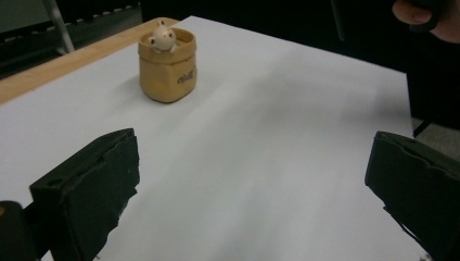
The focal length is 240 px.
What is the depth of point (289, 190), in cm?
24.5
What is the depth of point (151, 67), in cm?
30.2
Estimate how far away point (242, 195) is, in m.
0.237
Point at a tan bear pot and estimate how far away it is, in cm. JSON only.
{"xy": [166, 67], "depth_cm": 29.7}
